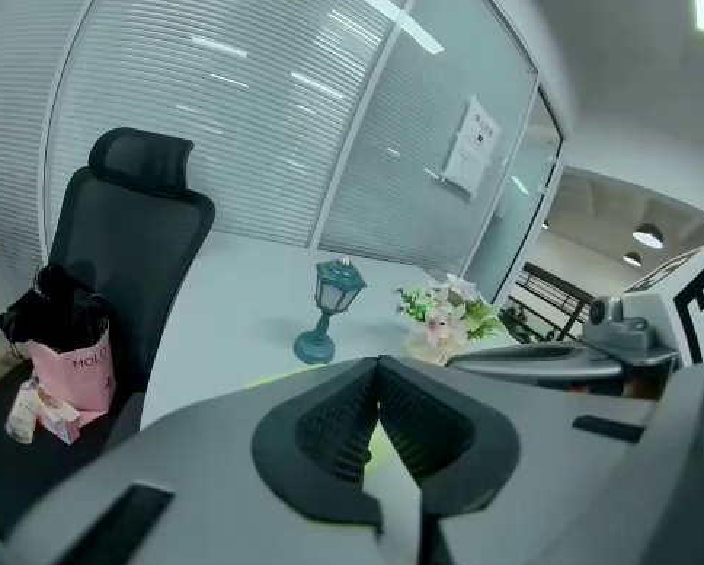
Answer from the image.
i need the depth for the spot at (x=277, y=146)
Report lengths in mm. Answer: Around 648 mm.
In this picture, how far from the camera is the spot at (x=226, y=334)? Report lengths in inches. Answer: It's about 14.1 in away.
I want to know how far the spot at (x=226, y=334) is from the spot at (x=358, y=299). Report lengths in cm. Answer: Straight line: 36.2 cm.
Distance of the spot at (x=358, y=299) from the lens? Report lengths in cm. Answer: It's roughly 63.0 cm from the lens.
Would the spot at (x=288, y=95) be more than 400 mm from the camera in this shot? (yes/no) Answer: Yes.
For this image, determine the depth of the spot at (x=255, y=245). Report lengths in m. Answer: The camera is 0.710 m from the spot at (x=255, y=245).
